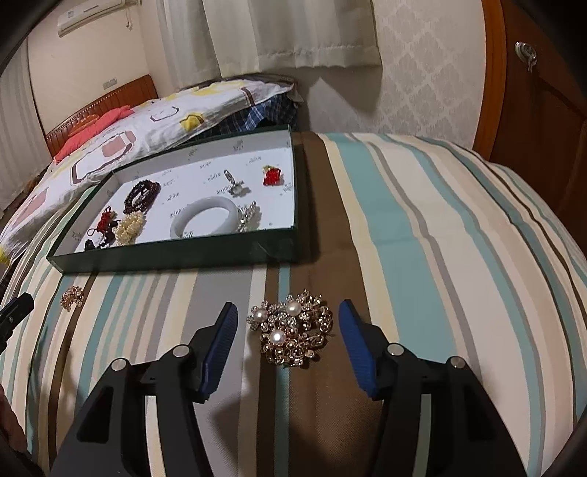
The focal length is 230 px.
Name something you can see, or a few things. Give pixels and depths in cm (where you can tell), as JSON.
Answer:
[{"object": "striped bedspread", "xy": [421, 239], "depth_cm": 16.3}, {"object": "green box tray", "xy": [176, 257], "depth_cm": 15.9}, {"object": "wooden cabinet", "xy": [542, 91]}, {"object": "white bangle", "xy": [206, 217]}, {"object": "red charm", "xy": [272, 175], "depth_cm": 23.3}]

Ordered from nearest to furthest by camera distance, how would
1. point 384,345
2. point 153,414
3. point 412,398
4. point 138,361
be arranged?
point 412,398 < point 384,345 < point 153,414 < point 138,361

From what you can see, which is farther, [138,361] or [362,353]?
[138,361]

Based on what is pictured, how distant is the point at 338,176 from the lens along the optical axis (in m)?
0.23

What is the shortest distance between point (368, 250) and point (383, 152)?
0.18m

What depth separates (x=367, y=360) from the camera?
2.67 inches

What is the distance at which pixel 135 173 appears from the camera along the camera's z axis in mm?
310

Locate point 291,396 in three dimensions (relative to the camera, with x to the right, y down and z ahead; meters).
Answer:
(0.003, 0.078, 0.103)

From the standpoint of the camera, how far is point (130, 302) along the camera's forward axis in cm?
15.4

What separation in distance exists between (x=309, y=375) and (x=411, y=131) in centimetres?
77.1

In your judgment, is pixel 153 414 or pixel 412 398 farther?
pixel 153 414

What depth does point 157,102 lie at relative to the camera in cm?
112.8

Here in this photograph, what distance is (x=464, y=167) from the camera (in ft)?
0.79

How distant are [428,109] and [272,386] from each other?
776 millimetres

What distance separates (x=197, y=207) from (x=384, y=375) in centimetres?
21.7

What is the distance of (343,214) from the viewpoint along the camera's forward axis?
190 mm

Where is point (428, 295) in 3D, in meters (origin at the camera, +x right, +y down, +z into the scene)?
(0.097, 0.030, 0.130)

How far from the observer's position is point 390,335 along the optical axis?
4.59 inches
